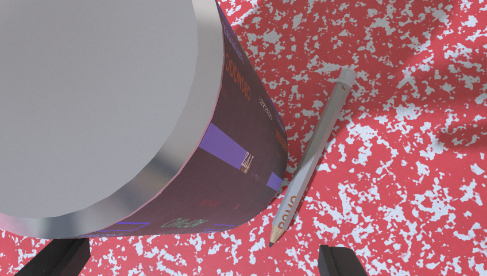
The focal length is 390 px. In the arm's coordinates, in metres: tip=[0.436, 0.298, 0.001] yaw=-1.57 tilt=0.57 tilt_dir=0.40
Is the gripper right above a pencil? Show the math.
Pencil: pixel (312, 154)
Going straight down, the gripper lands at: (257, 241)
Gap right in the picture ≈ 0.024 m
Gap up in the picture ≈ 0.039 m
Picture right, in the arm's axes = (cos(yaw), sin(yaw)) = (cos(-1.57), sin(-1.57)) = (0.001, -1.000)
Picture up, in the arm's axes = (-sin(yaw), cos(yaw)) = (1.000, 0.001)
Move = gap right × picture right + gap up × picture up = 0.024 × (0.001, -1.000) + 0.039 × (1.000, 0.001) = (0.039, -0.024) m
New position = tip + move = (0.436, 0.298) + (0.039, -0.024) = (0.475, 0.274) m
Distance to move = √(0.039² + (-0.024)²) = 0.046 m
Lined up (within 0.02 m)? 0.046 ≥ 0.02, so no
